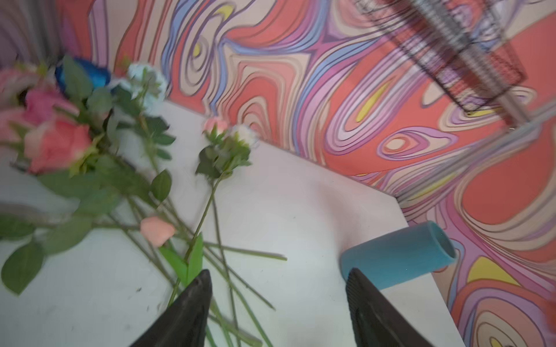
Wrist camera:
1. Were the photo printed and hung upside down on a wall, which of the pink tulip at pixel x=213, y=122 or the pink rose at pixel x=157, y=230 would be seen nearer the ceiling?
the pink rose
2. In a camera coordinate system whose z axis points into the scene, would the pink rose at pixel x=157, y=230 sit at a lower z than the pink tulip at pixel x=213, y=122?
yes
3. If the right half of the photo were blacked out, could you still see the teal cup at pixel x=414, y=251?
no
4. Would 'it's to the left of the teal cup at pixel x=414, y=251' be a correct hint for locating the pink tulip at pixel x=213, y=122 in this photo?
yes
